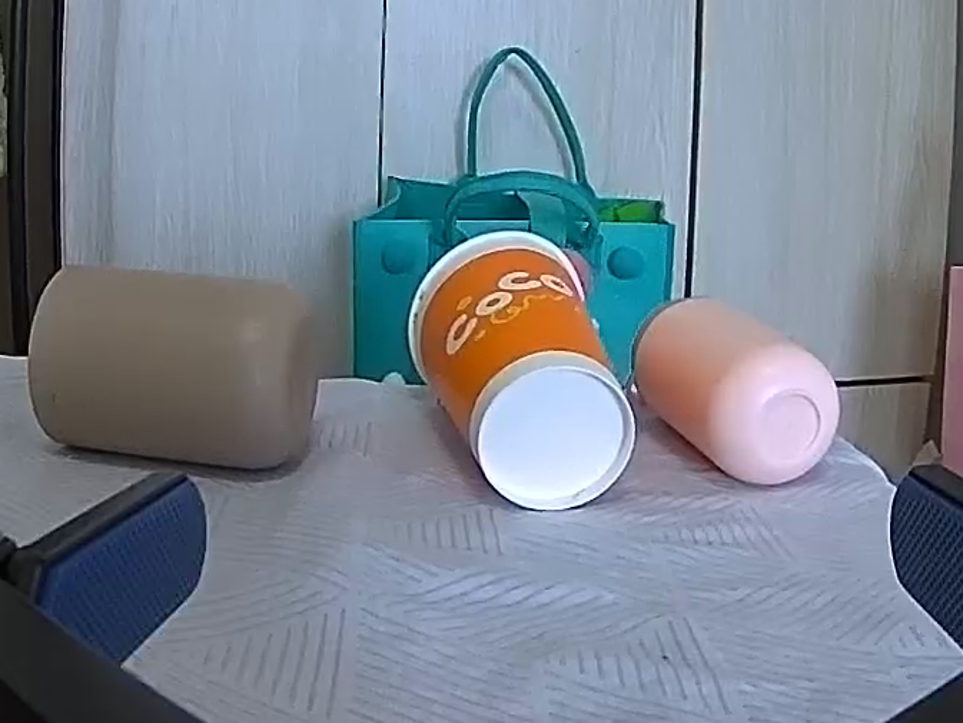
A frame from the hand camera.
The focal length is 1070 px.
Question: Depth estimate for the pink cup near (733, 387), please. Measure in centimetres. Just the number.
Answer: 42.6

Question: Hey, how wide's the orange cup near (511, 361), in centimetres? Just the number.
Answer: 7.0

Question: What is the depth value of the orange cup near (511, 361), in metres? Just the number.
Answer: 0.404

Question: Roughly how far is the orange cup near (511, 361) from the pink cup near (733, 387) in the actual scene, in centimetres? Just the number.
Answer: 9.3

